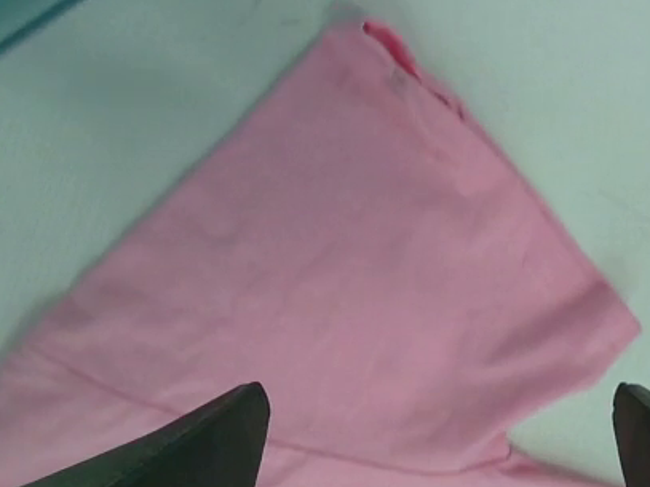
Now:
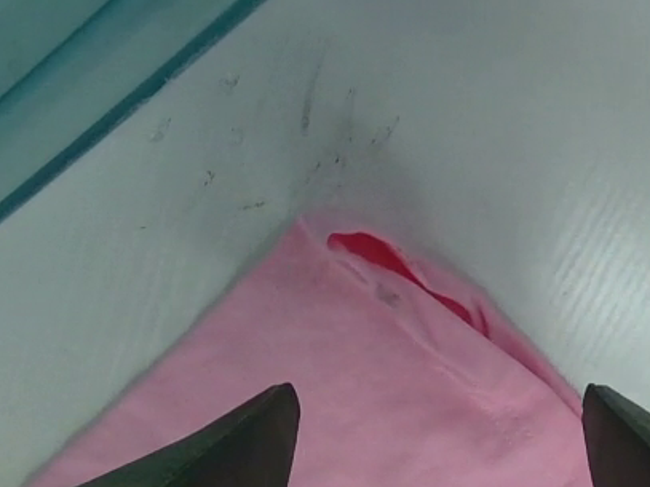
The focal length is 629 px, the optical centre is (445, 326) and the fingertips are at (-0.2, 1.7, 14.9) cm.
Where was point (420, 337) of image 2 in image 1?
[421, 120]
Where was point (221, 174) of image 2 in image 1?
out of view
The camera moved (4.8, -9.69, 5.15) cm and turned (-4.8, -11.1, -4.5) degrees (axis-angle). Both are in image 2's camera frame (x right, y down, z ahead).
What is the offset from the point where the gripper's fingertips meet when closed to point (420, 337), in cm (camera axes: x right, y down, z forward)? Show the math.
Match in image 1: (421, 120)
Lens distortion: small
With the camera's turn undone = (421, 120) rotated by (4.8, 11.1, 4.5) degrees = (564, 60)
Parallax in y = 60 − 337 = -277 px
Pixels from centre = 60 − 326 = -266 px
Depth = (focal length × move down − pixels from centre × move ahead) ÷ parallax = (629 × (-9.69) − (-266) × 5.15) ÷ (-277) = (-6095.01 − (-1369.9)) ÷ (-277) = -4725.11 ÷ (-277) = 17.1 cm
Right of the camera = (x − centre x) × depth ÷ focal length = (420 − 445) × 17.1 ÷ 629 = -0.7 cm
Down from the camera = (y − centre y) × depth ÷ focal length = (337 − 326) × 17.1 ÷ 629 = 0.3 cm
Offset = (right, down, depth) − fingertips = (-0.7, 0.3, 17.1) − (-0.2, 1.7, 14.9) = (-0.5, -1.4, 2.2) cm
Would closing now pinch that exact spot? no
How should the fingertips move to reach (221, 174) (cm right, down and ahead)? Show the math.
Match in image 1: out of view, so can't triangulate
Depth ≈ 16.0 cm
Right of the camera = (x − centre x) × depth ÷ focal length = (221 − 445) × 16.0 ÷ 629 = -5.7 cm
Down from the camera = (y − centre y) × depth ÷ focal length = (174 − 326) × 16.0 ÷ 629 = -3.9 cm
Offset = (right, down, depth) − fingertips = (-5.7, -3.9, 16.0) − (-0.2, 1.7, 14.9) = (-5.5, -5.6, 1.1) cm
Would closing now pinch that exact spot? no
